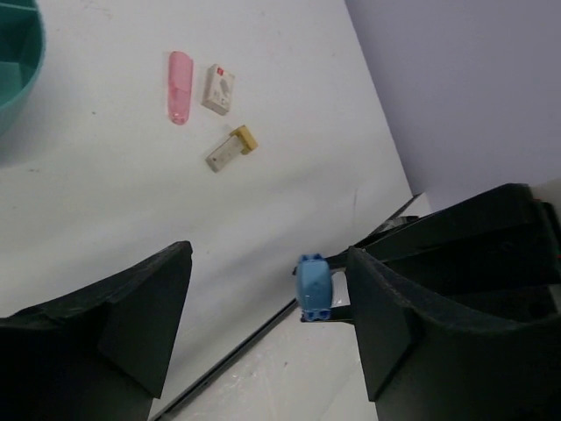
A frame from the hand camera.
Is my end effector aligned on the white block at pixel (217, 89) inside 0.05 m? Reply YES or NO.

NO.

Along the gripper's pointing direction, how far is the fingertip plane from the white block at pixel (217, 89) (metres)?

0.297

